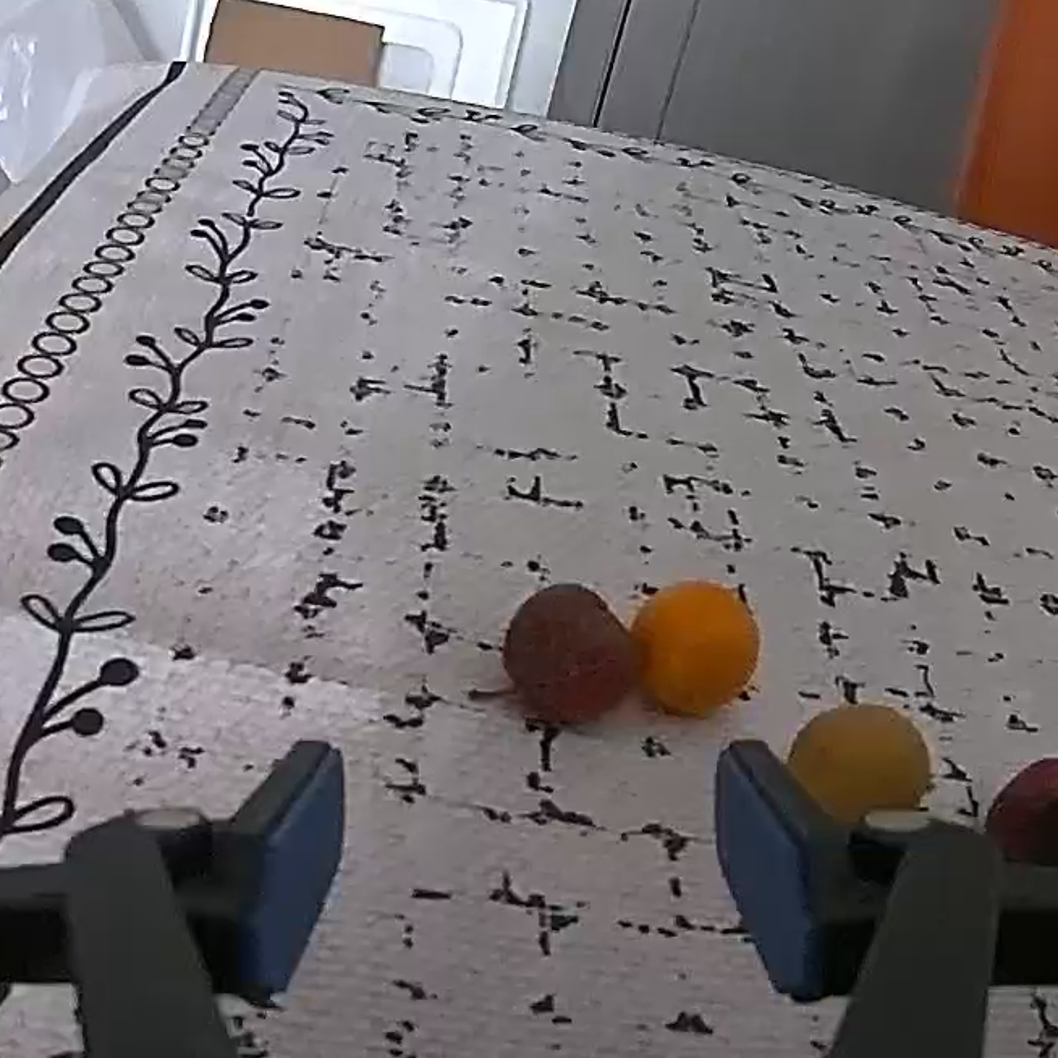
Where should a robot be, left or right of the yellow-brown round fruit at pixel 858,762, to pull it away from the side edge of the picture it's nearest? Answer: left
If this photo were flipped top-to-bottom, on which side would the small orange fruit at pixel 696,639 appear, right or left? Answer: right
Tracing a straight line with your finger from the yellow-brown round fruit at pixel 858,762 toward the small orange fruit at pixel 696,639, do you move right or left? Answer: left
